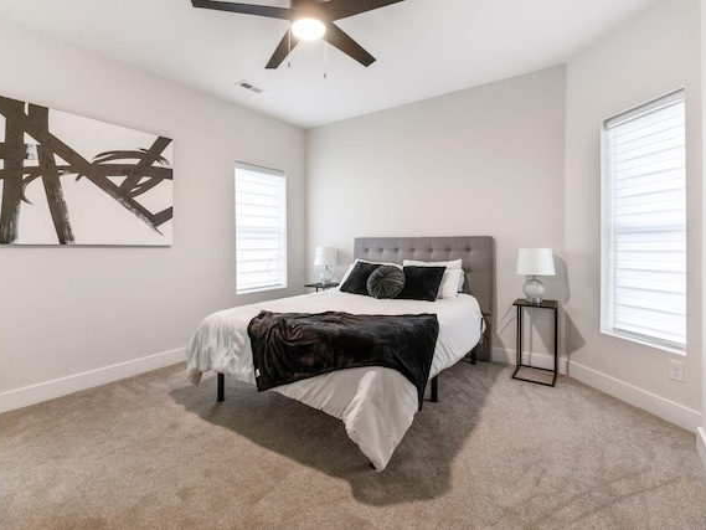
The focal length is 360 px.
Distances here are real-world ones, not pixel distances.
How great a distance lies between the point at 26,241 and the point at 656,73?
4.68 meters

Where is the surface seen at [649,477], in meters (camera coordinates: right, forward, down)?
(1.51, 1.87, 1.08)

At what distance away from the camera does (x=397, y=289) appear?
11.2 feet

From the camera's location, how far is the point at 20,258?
2.59m

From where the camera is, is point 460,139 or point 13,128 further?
point 460,139

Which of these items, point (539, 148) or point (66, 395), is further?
point (539, 148)

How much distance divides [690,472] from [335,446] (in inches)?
73.3

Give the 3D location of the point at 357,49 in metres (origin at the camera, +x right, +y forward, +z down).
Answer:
(0.03, 2.47, -1.48)

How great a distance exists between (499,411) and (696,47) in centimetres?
267

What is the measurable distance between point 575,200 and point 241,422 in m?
3.30

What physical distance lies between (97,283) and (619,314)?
171 inches

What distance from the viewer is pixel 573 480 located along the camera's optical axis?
5.99 ft

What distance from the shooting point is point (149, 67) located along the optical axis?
3227 millimetres

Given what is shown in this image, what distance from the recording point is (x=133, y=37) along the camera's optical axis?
2766 millimetres

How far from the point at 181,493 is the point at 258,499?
1.26 ft

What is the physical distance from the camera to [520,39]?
2926 millimetres

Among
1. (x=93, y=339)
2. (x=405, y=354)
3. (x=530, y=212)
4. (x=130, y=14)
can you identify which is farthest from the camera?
(x=530, y=212)

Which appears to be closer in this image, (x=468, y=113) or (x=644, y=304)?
(x=644, y=304)

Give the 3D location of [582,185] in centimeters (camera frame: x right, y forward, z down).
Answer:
(199, 318, -69)

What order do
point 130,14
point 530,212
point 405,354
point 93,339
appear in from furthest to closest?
point 530,212
point 93,339
point 130,14
point 405,354

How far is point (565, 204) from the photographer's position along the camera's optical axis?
336cm

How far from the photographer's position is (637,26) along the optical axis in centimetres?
268

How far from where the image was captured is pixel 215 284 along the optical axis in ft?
13.1
